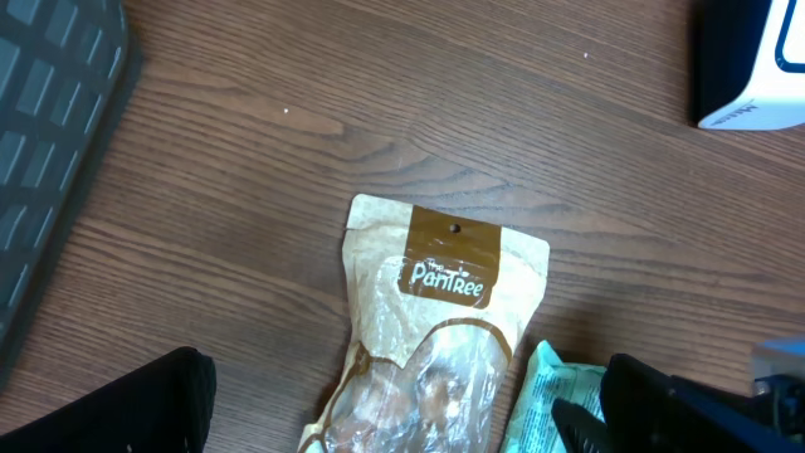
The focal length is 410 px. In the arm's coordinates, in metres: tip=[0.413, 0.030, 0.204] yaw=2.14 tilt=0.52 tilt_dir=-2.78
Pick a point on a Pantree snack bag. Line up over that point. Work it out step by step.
Pantree snack bag: pixel (445, 271)
Spot straight below the gripper: (370, 290)
Offset right in the picture: about 0.051 m
Offset up in the picture: about 0.013 m
Picture right, in the arm's axes = (cos(yaw), sin(yaw)) = (cos(2.14), sin(2.14)) = (-0.539, 0.842)
Picture up, in the arm's axes = (-sin(yaw), cos(yaw)) = (-0.842, -0.539)
Move = offset right * picture right + offset up * picture up = 0.051 * (-0.539, 0.842) + 0.013 * (-0.842, -0.539) = (-0.038, 0.036) m
Target = tip + move = (0.413, 0.030) + (-0.038, 0.036) = (0.375, 0.066) m
Distance to move = sqrt((-0.038)^2 + 0.036^2) = 0.052 m
Lined up already (within 0.02 m)? 0.052 >= 0.02, so no
